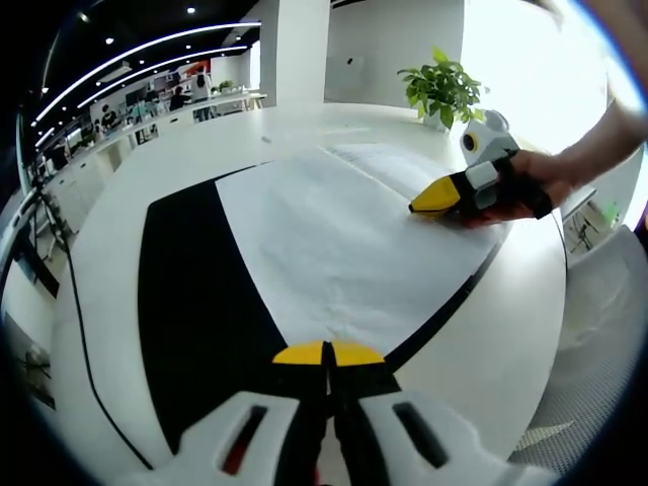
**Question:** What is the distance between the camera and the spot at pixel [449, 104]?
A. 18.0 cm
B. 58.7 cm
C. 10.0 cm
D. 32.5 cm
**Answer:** B.

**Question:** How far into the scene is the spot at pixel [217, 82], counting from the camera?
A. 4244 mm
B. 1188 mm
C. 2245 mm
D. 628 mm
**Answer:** A.

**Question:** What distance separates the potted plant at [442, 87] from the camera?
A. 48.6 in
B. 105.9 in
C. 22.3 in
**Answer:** C.

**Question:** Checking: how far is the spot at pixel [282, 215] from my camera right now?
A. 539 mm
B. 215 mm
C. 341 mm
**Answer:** B.

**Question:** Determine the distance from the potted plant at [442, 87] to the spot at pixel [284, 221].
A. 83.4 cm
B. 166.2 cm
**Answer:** A.

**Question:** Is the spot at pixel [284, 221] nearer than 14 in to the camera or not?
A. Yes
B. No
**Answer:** A.

